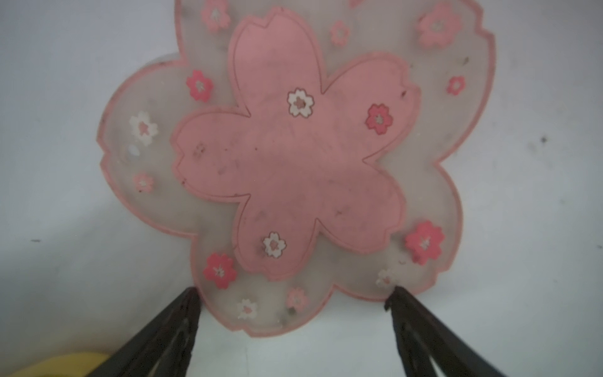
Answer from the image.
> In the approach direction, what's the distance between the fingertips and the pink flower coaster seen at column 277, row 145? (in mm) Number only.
20
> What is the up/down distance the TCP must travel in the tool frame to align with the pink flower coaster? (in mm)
60 up
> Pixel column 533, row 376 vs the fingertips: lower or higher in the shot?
lower
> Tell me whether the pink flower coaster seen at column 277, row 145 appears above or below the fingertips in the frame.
above
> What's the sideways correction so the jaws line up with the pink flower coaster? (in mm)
5 left
